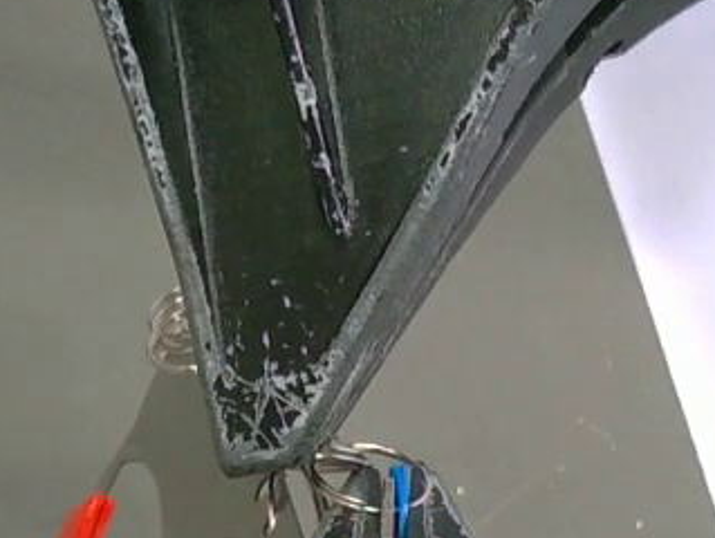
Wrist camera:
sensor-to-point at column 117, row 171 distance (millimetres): 500
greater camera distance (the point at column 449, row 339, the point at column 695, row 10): point at column 695, row 10
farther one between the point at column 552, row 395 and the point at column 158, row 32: point at column 552, row 395
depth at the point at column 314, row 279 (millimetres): 116
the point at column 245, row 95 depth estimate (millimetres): 121
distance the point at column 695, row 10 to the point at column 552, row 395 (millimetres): 411
